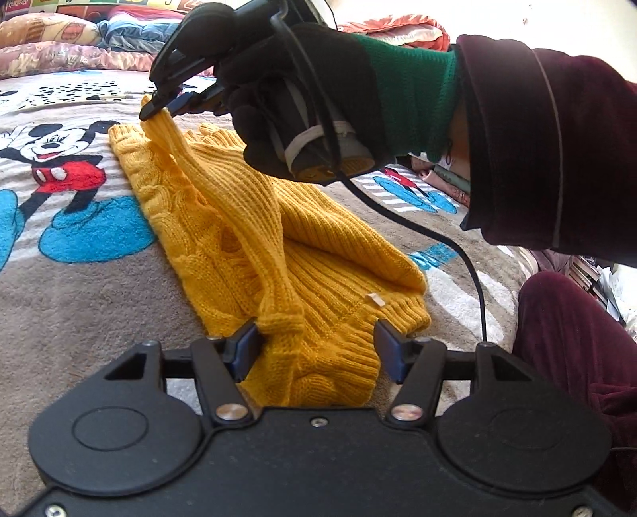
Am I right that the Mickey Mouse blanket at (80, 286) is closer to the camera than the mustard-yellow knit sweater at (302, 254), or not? yes
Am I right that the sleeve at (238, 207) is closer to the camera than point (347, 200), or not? yes
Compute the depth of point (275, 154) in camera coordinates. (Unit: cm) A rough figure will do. 16 cm
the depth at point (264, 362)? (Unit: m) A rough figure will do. 0.13 m
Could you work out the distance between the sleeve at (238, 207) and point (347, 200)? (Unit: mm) 248 mm
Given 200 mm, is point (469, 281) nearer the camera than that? no
